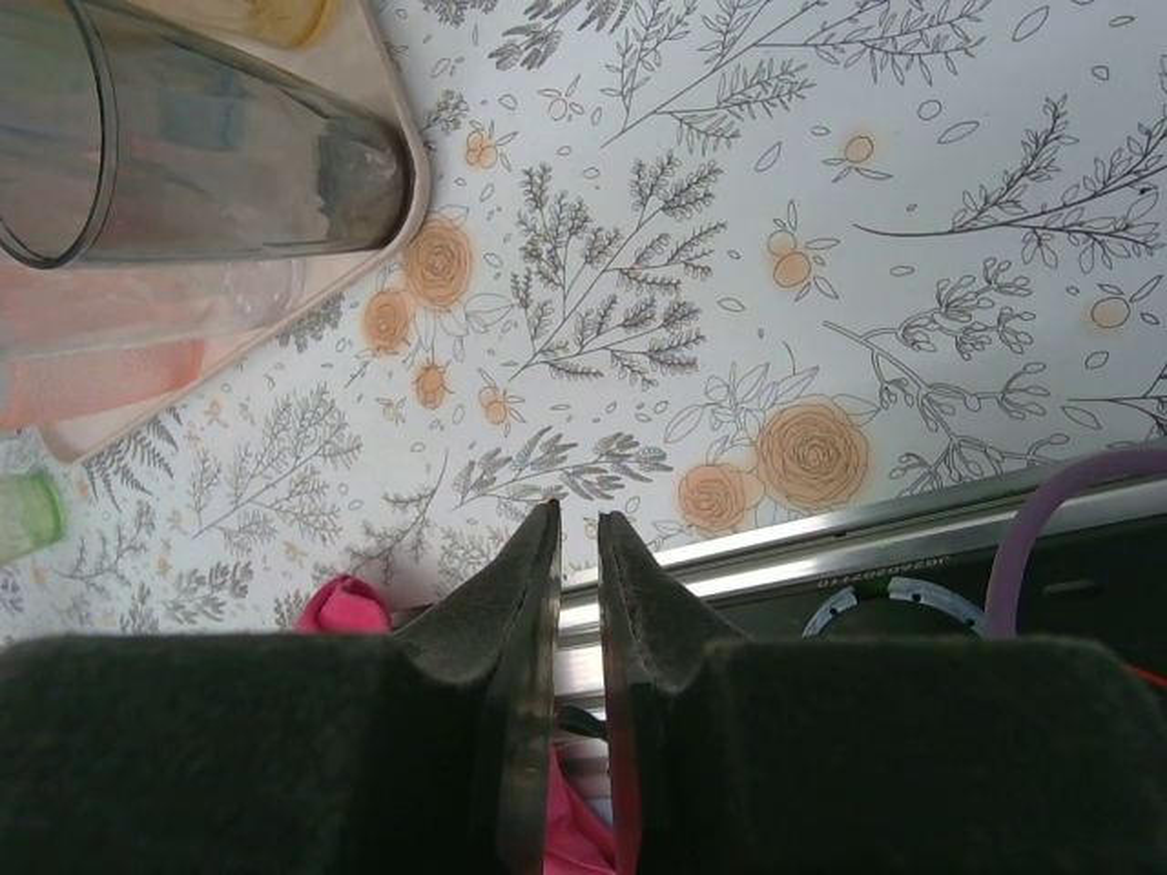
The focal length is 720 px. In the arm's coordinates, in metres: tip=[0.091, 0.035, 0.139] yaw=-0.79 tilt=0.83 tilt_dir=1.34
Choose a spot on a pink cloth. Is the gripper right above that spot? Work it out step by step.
Pink cloth: at (580, 848)
Where the gripper would land: (762, 427)
Offset right in the image ≈ -0.059 m
Offset up in the image ≈ -0.185 m
Image right, in the arm's axes = (cos(yaw), sin(yaw)) = (cos(-0.79), sin(-0.79)) = (0.704, -0.710)
Image up, in the arm's axes = (-sin(yaw), cos(yaw)) = (0.710, 0.704)
Move = offset right × image right + offset up × image up = -0.059 × (0.704, -0.710) + (-0.185) × (0.710, 0.704) = (-0.173, -0.088) m
Goal = tip + move = (0.091, 0.035) + (-0.173, -0.088) = (-0.082, -0.053) m
Distance to move = √((-0.173)² + (-0.088)²) = 0.194 m
Lined up (within 0.02 m)? 0.194 ≥ 0.02, so no
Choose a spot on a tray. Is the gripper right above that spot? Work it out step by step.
Tray: at (347, 62)
Where the gripper would land: (762, 427)
Offset right in the image ≈ -0.193 m
Offset up in the image ≈ 0.149 m
Image right, in the arm's axes = (cos(yaw), sin(yaw)) = (cos(-0.79), sin(-0.79)) = (0.704, -0.710)
Image up, in the arm's axes = (-sin(yaw), cos(yaw)) = (0.710, 0.704)
Move = offset right × image right + offset up × image up = -0.193 × (0.704, -0.710) + 0.149 × (0.710, 0.704) = (-0.030, 0.242) m
Goal = tip + move = (0.091, 0.035) + (-0.030, 0.242) = (0.061, 0.277) m
Distance to move = √((-0.030)² + 0.242²) = 0.244 m
Lined up (within 0.02 m)? 0.244 ≥ 0.02, so no
